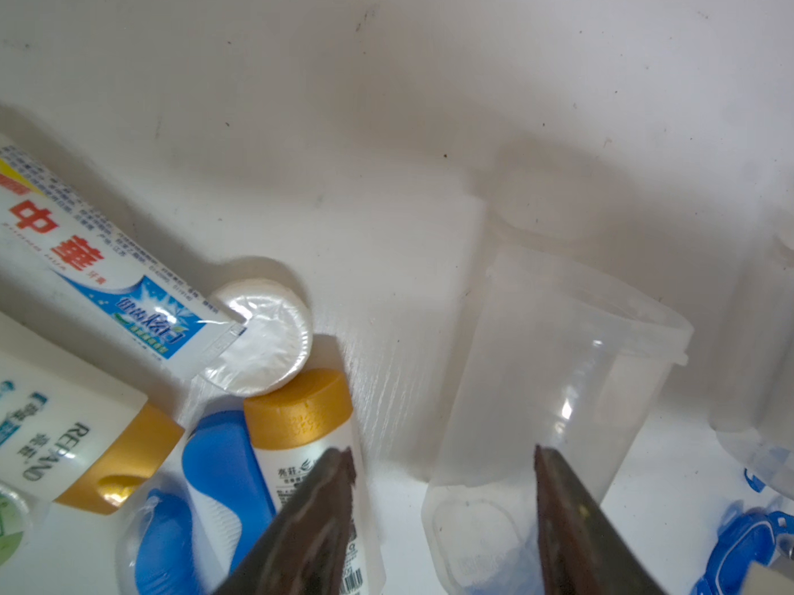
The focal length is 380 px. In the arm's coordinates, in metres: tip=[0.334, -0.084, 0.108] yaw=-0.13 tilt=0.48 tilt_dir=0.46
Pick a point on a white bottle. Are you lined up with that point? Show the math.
White bottle: at (1, 399)
Where the gripper would land: (362, 325)
Error right in the picture ~ -0.117 m
Error up in the picture ~ 0.002 m
Picture right, in the arm's axes = (cos(yaw), sin(yaw)) = (cos(-0.13), sin(-0.13)) = (0.992, -0.130)
Picture up, in the arm's axes = (-sin(yaw), cos(yaw)) = (0.130, 0.992)
Move = error right * picture right + error up * picture up = -0.117 * (0.992, -0.130) + 0.002 * (0.130, 0.992) = (-0.116, 0.017) m
Target = tip + move = (0.334, -0.084) + (-0.116, 0.017) = (0.218, -0.067) m
Length of the move = sqrt((-0.116)**2 + 0.017**2) = 0.117 m
Lined up (within 0.02 m)? 0.117 >= 0.02, so no
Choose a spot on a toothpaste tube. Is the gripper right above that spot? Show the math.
Toothpaste tube: at (149, 304)
Where the gripper would land: (362, 325)
Error right in the picture ~ -0.077 m
Error up in the picture ~ 0.024 m
Picture right, in the arm's axes = (cos(yaw), sin(yaw)) = (cos(-0.13), sin(-0.13)) = (0.992, -0.130)
Picture up, in the arm's axes = (-sin(yaw), cos(yaw)) = (0.130, 0.992)
Move = error right * picture right + error up * picture up = -0.077 * (0.992, -0.130) + 0.024 * (0.130, 0.992) = (-0.073, 0.034) m
Target = tip + move = (0.334, -0.084) + (-0.073, 0.034) = (0.261, -0.050) m
Length of the move = sqrt((-0.073)**2 + 0.034**2) = 0.081 m
Lined up (within 0.02 m)? 0.081 >= 0.02, so no
